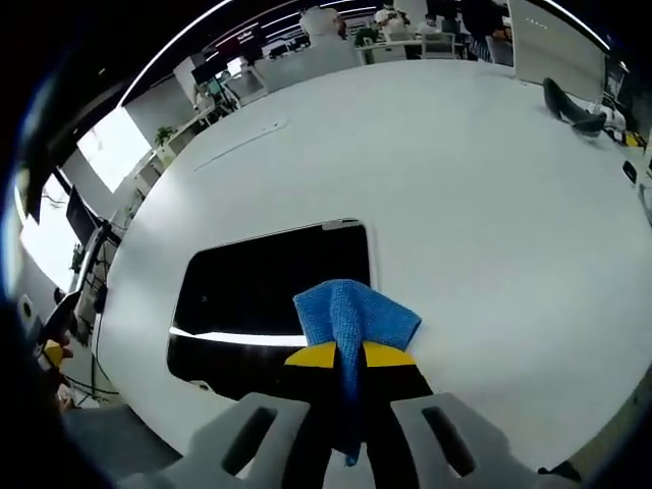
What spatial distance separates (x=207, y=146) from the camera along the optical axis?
52.5 centimetres

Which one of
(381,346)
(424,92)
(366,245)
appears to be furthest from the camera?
(424,92)

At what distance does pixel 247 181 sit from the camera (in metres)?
0.294

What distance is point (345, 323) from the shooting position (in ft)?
0.357

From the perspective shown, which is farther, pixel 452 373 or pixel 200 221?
pixel 200 221

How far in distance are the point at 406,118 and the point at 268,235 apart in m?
0.272

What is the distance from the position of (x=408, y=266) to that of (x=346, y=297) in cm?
6.2

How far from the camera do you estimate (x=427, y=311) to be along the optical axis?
5.29 inches

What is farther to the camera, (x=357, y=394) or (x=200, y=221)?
(x=200, y=221)

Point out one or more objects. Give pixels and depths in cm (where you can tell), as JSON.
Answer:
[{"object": "white round table", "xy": [449, 183], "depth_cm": 18.8}, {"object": "blue cleaning cloth", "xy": [356, 316], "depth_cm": 11.2}, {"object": "flat dark mirror", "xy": [267, 299]}]

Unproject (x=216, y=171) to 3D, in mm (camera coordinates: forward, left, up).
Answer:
(364, 243, 156)

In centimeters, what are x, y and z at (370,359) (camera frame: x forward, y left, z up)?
(9.0, -1.5, -5.1)

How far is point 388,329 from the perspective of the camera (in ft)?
0.377

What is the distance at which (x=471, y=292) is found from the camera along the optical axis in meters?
0.131

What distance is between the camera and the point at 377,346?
0.100 metres

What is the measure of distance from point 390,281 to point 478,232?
8.8 centimetres

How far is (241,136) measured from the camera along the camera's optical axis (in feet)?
1.450
